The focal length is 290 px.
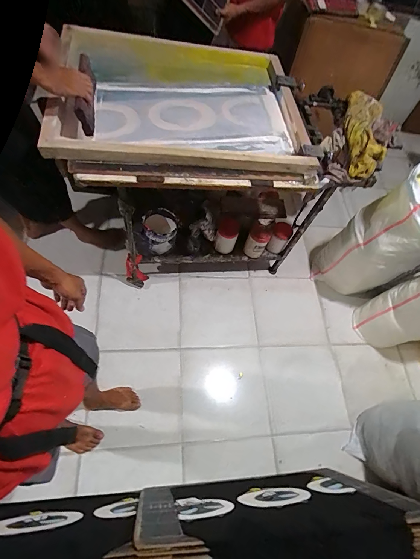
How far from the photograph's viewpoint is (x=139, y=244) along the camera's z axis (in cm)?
146.5

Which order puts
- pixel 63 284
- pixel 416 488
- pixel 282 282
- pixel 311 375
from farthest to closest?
pixel 282 282 → pixel 311 375 → pixel 416 488 → pixel 63 284

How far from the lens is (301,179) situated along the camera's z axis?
1.01 m

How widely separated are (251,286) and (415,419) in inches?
36.77

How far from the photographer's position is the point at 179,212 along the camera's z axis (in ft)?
5.08

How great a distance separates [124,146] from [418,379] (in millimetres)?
1804

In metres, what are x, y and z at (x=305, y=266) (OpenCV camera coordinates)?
(0.598, -0.079, 1.825)

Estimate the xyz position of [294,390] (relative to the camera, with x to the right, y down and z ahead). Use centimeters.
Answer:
(41.2, 54.1, 142.5)

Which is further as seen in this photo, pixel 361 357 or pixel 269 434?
pixel 361 357

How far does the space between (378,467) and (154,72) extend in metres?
1.94

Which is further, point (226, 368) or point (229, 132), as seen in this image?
point (226, 368)

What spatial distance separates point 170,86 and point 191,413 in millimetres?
1427

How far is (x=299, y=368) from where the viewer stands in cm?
148.9

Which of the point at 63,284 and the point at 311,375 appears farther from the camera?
the point at 311,375

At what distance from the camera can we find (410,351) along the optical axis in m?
1.60

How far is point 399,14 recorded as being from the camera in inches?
74.15

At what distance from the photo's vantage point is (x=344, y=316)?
66.07 inches

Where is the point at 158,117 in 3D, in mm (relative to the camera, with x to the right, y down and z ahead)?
(-187, -591, 1061)

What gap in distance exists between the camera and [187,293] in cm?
160.6

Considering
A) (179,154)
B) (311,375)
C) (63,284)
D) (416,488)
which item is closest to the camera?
(63,284)

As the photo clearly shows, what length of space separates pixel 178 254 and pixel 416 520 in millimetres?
1219

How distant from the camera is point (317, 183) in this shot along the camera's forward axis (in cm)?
101.9

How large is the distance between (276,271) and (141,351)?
881mm
